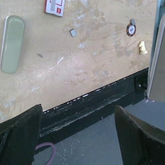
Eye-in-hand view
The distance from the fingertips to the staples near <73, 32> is 26 centimeters.
